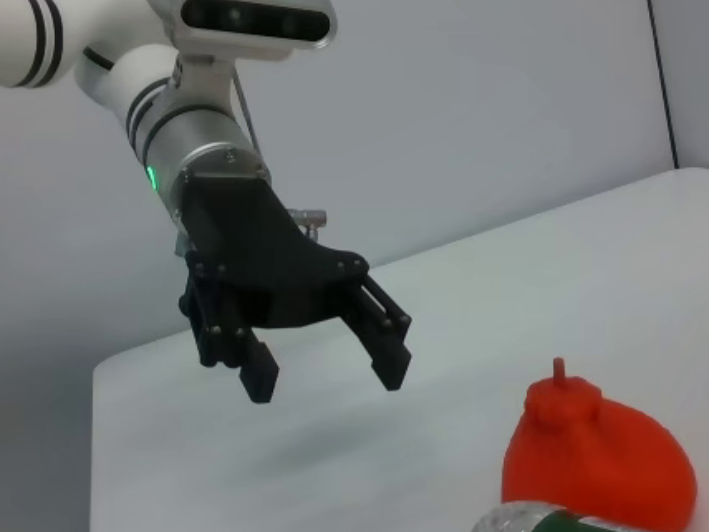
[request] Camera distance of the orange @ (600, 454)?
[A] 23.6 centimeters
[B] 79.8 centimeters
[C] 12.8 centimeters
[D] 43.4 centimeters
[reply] [D] 43.4 centimeters
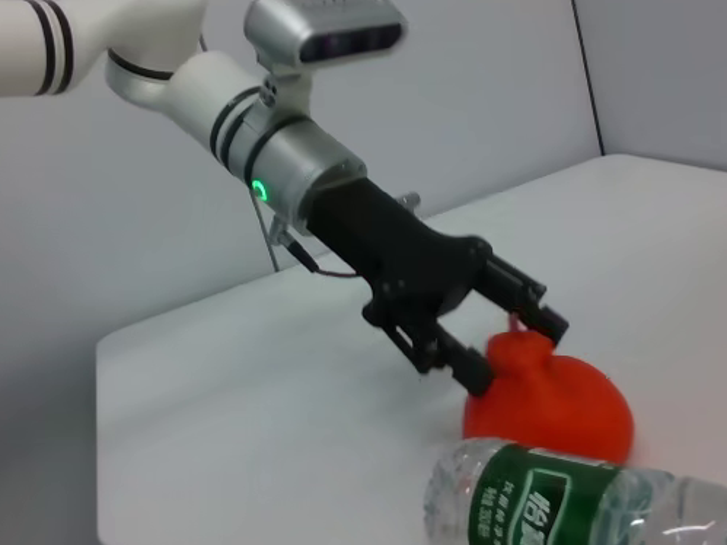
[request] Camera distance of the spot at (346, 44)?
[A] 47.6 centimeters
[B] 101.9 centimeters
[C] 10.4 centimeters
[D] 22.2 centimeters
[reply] [A] 47.6 centimeters
